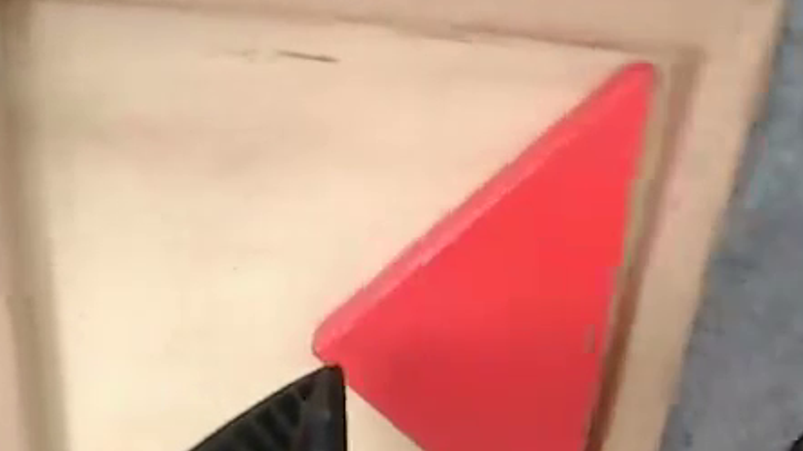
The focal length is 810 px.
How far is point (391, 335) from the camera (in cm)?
14.1
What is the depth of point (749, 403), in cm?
15.8
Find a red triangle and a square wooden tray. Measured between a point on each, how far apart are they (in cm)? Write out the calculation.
Red triangle: at (474, 343), depth ≈ 14.2 cm
Square wooden tray: at (188, 129), depth ≈ 12.9 cm
Offset in the image plane ≈ 5.8 cm
Depth offset = 14.2 − 12.9 = 1.3 cm
Straight-line distance = √(offset in the image plane² + depth offset²) = √(5.8² + 1.3²) = 5.9 cm
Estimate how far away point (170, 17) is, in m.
0.123
